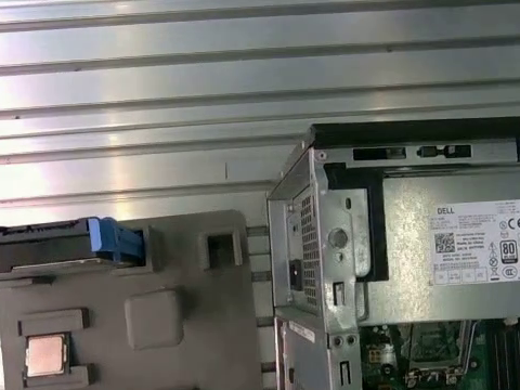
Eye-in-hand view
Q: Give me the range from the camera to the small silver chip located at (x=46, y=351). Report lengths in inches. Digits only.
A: 14
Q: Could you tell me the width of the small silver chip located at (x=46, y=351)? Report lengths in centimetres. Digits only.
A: 3
